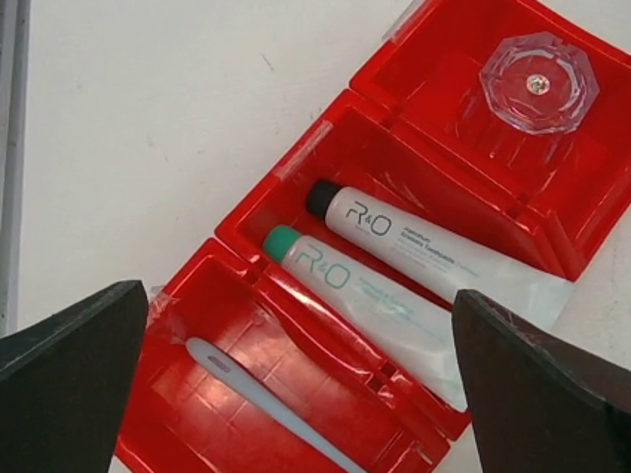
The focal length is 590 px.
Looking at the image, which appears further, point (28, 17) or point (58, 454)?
point (28, 17)

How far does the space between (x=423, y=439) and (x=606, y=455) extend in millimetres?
261

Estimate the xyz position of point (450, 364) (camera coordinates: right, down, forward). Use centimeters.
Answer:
(7.6, 7.2, 32.8)

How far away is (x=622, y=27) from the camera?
0.437 meters

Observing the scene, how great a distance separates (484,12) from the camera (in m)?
0.379

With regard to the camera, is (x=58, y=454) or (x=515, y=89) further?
(x=515, y=89)

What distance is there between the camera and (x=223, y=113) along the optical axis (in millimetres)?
438

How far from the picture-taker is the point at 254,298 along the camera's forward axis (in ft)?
1.143

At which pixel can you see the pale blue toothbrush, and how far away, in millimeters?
[297, 426], 342 millimeters

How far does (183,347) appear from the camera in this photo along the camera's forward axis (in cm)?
37.8

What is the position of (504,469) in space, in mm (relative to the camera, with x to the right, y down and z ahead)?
(35, 44, 109)

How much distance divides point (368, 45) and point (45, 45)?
260 mm

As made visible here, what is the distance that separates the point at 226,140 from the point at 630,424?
391mm

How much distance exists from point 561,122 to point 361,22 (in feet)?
0.645

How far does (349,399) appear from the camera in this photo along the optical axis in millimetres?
368

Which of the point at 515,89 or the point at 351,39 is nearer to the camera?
the point at 515,89

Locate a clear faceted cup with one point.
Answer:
(541,91)

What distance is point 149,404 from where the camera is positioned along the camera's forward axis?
371 millimetres

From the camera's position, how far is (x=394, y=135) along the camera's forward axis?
13.25 inches
